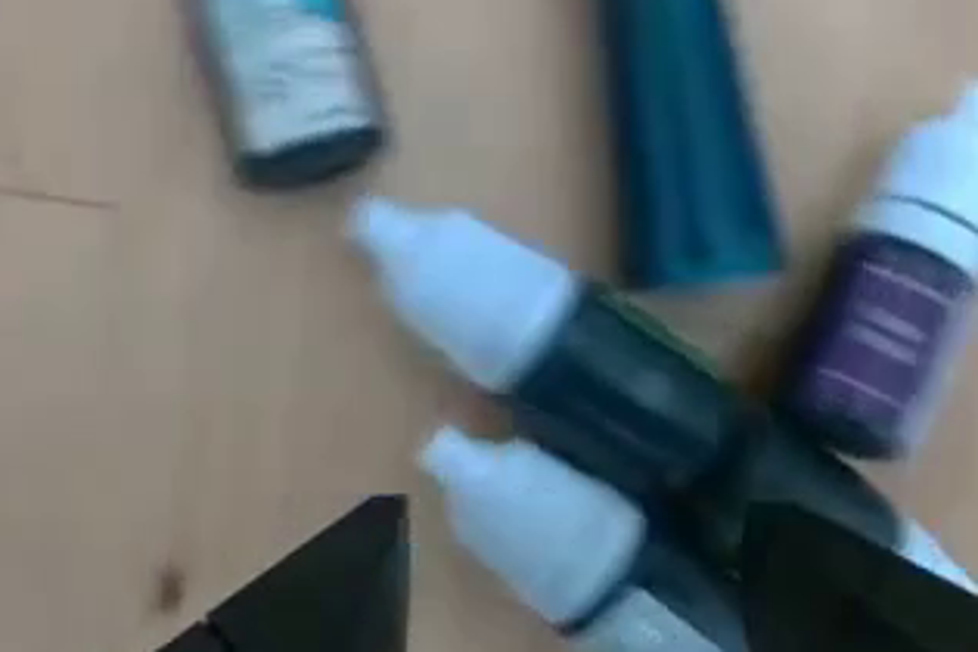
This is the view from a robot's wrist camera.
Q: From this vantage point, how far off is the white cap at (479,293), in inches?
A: 4.1in
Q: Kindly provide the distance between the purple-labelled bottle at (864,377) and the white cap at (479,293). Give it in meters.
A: 0.045m
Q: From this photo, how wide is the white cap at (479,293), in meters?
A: 0.014m
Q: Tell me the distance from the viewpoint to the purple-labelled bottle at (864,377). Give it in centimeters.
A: 11.2cm
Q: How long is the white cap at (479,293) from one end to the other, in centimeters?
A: 2.6cm
